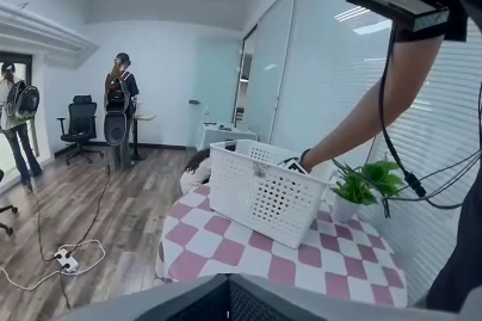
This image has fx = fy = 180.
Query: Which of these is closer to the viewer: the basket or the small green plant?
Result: The basket.
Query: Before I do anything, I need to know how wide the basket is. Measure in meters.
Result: ~0.308 meters.
